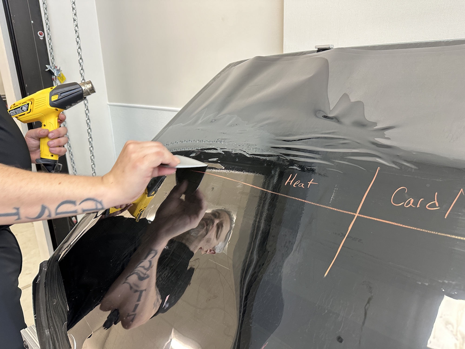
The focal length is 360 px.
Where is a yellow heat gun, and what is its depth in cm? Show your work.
Location: (49, 112)
Edges: (35, 162), (63, 83)
Apparent size = √((63 - 35)² + (162 - 83)²) = 84 px
Actual size ≈ 20.0 cm
Distance = focal length × actual size / apparent size = 360 × 20.0 / 84 = 85.7 cm
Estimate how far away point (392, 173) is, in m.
0.417
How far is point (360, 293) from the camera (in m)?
0.363
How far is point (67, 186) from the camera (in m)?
0.498
